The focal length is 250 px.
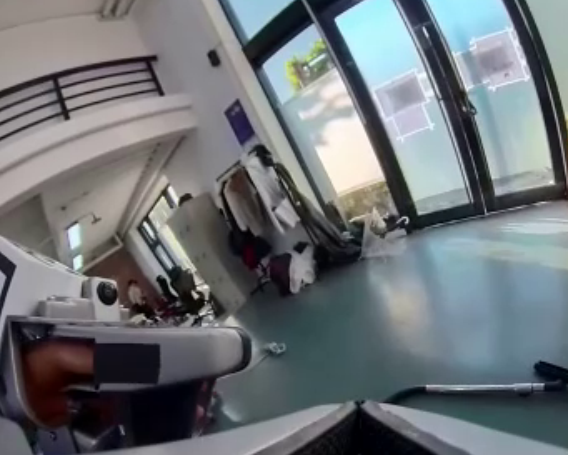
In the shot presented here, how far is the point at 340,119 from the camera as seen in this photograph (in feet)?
8.525

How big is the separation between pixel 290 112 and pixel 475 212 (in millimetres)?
2303

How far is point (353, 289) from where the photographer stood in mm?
2005

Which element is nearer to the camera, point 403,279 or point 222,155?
point 403,279

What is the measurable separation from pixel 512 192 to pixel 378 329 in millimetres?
1834

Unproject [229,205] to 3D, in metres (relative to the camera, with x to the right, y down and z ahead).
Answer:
(-0.634, -0.254, 3.046)

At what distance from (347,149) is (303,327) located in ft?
6.255

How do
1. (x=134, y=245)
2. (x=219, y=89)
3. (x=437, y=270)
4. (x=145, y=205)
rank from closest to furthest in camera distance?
1. (x=437, y=270)
2. (x=219, y=89)
3. (x=145, y=205)
4. (x=134, y=245)

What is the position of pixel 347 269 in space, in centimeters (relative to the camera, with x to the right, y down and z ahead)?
(63.2, 41.7, 248.6)

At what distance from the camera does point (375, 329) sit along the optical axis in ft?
4.453

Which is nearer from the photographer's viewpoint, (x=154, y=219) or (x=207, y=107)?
(x=207, y=107)

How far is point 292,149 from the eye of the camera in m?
3.050

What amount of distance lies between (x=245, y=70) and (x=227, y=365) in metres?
3.325

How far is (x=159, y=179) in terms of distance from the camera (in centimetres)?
482.6

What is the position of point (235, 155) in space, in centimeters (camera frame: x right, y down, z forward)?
(-60.7, -88.2, 324.7)

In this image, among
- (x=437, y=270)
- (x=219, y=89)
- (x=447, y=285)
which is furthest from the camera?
(x=219, y=89)

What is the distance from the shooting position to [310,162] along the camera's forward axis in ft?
10.009

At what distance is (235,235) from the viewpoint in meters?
3.208

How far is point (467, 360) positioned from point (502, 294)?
19.89 inches

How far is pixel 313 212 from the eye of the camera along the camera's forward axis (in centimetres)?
265.3

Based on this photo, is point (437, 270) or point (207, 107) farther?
point (207, 107)

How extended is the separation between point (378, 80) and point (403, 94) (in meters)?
0.270

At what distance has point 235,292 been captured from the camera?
12.557 feet
